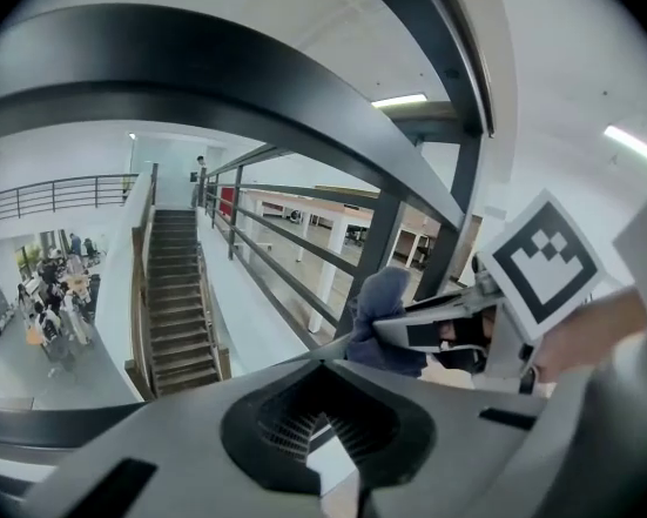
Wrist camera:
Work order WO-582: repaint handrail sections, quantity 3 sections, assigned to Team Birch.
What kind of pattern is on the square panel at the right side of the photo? a blocky black-and-white pattern
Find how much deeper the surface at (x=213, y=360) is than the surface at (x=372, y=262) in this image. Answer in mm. 2455 mm
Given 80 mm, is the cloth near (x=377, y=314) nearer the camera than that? no
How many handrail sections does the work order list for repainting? The work order lists 3 sections for repainting.
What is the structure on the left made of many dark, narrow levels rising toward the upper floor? a staircase
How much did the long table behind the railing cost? can't tell from the photo
